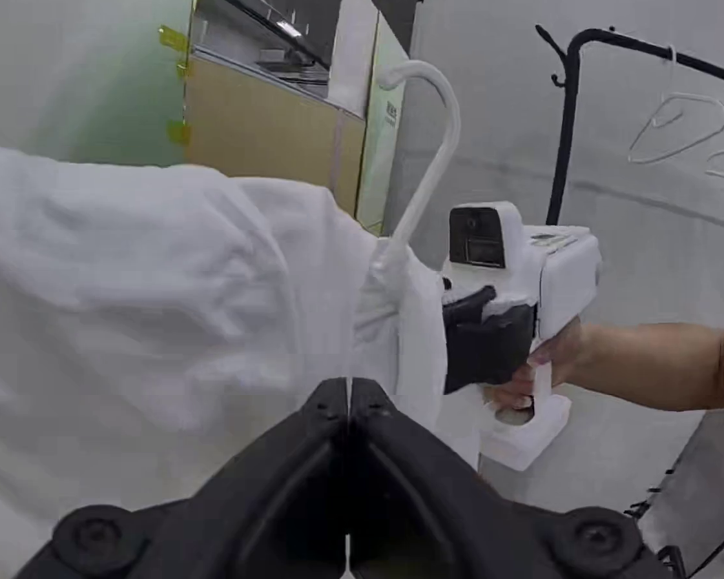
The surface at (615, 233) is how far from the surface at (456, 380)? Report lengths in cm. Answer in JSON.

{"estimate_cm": 84.4}

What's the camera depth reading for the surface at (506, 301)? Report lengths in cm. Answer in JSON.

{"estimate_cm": 18.6}

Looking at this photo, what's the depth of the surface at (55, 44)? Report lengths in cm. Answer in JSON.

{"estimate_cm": 38.3}

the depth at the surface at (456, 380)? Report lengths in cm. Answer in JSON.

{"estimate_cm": 17.4}

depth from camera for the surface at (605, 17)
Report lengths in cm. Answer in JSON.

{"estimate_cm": 61.6}

